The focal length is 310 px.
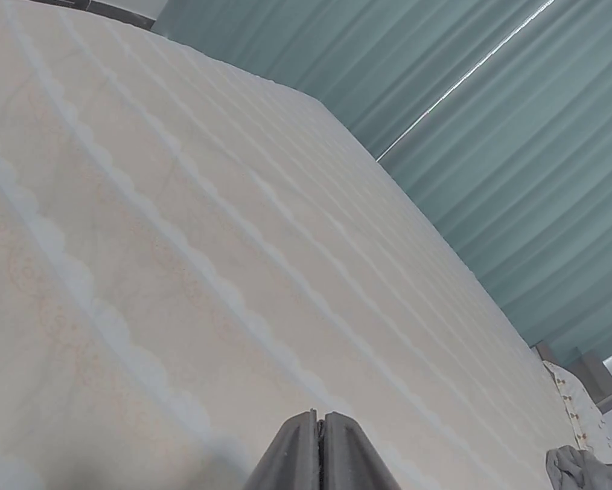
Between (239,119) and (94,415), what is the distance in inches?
16.71

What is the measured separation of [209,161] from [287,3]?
169.3 centimetres

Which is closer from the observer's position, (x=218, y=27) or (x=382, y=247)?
(x=382, y=247)

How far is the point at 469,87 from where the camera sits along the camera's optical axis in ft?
4.12

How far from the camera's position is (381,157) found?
149.1cm

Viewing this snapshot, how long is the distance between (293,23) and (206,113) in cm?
150.3

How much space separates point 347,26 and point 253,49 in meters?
0.55

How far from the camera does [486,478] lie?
267 mm

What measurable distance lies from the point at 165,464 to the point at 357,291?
10.32 inches

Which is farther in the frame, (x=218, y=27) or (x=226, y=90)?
(x=218, y=27)

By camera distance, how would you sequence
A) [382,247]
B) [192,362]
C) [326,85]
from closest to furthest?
[192,362], [382,247], [326,85]

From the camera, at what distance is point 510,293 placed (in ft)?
4.70

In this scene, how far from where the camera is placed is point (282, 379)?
0.640 feet

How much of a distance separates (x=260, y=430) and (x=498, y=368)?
0.61 meters

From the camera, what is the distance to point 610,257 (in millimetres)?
1182

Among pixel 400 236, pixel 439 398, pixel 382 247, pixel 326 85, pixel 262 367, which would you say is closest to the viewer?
pixel 262 367

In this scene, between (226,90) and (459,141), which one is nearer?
(226,90)

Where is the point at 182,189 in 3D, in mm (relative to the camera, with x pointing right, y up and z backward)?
(-103, 47, -251)

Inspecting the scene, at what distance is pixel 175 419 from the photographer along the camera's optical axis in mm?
133

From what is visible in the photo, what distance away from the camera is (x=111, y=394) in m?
0.12

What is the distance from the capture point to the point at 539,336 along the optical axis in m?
1.44

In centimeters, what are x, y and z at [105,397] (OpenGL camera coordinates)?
(-9.1, -6.7, -11.8)

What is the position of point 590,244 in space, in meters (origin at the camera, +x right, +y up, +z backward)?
(1.424, 0.020, -1.212)
